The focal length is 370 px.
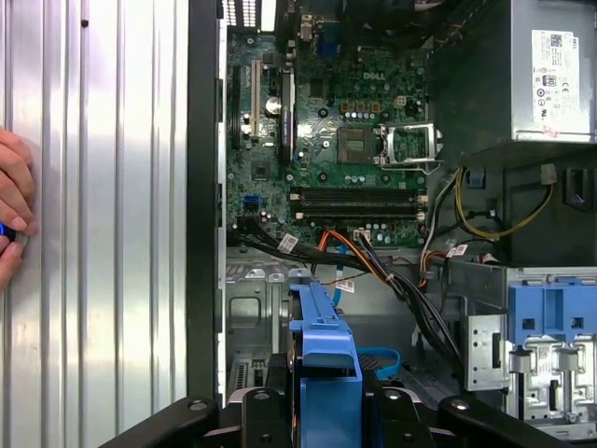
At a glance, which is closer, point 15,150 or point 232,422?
point 232,422

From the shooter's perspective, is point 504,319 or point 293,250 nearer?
point 504,319

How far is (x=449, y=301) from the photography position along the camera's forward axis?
0.38 metres

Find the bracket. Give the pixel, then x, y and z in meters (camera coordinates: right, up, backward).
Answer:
(325, 348), at (0.010, -0.040, -0.123)

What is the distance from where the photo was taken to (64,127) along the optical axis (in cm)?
41.8

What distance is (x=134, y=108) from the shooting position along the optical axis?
427 mm

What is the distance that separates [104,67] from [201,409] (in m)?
0.44

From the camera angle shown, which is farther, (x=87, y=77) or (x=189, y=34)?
(x=87, y=77)

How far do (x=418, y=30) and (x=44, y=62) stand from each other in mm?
411

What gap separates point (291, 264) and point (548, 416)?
0.843ft

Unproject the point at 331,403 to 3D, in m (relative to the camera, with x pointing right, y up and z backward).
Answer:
(0.011, -0.056, -0.118)

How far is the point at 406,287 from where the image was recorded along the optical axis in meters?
0.38

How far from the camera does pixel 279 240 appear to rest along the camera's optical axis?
1.179 feet

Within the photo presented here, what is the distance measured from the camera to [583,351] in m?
0.30

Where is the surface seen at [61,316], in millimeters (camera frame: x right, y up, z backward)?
(-267, -100, -416)

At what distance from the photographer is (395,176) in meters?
0.44

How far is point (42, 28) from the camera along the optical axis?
0.42 meters

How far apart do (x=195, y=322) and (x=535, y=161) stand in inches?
14.71
